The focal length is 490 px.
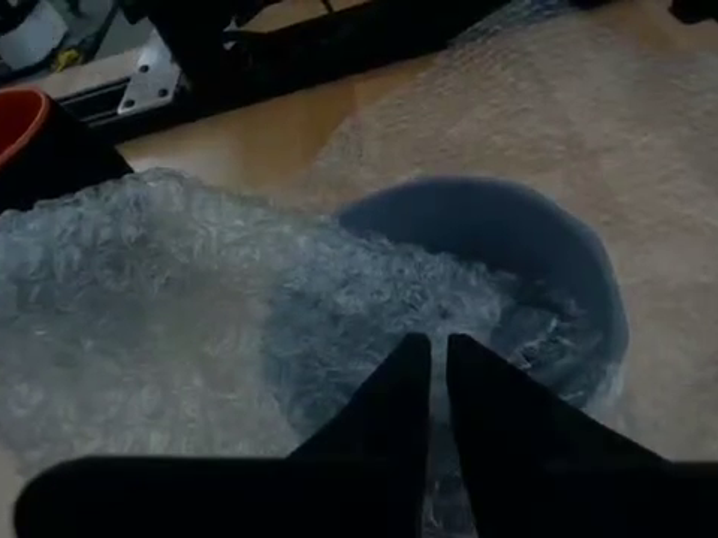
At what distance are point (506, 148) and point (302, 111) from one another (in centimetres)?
16.0

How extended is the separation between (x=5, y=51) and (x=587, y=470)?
3017mm

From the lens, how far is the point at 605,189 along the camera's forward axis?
0.246 metres

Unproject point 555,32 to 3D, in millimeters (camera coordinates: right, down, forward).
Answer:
(144, -173, 344)

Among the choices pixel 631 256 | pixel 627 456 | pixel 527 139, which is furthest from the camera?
pixel 527 139

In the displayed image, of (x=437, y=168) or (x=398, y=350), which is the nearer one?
(x=398, y=350)

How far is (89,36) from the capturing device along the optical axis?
8.550 feet

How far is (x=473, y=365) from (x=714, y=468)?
0.054 metres

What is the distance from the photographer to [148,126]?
397 mm

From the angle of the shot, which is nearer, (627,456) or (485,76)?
(627,456)

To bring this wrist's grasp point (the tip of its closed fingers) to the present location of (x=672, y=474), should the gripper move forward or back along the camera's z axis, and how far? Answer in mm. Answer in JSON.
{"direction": "back", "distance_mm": 75}

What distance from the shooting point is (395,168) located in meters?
0.302

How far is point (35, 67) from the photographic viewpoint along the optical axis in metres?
2.463

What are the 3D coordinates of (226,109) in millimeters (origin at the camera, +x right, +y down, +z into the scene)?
(-105, -127, 394)

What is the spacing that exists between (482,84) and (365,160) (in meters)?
0.101

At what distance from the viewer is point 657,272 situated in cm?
21.0

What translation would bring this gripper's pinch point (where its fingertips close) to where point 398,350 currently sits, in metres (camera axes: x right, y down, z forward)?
(-0.010, -0.004, -0.015)

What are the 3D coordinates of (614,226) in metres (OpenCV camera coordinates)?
(0.126, -0.021, 0.231)

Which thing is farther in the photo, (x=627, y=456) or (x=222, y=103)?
(x=222, y=103)

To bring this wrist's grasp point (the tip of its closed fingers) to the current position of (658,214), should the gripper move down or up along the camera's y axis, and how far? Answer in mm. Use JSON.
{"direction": "up", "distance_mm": 47}

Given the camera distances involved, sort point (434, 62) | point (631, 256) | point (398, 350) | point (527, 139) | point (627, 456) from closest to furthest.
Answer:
point (627, 456), point (398, 350), point (631, 256), point (527, 139), point (434, 62)

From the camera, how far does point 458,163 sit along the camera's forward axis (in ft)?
0.953

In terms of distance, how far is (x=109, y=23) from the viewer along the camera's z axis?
268.6cm

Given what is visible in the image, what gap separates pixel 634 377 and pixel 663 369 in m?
0.012

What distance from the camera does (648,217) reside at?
0.750 ft

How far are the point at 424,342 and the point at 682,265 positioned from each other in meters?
0.173

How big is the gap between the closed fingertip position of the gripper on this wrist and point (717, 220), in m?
0.191
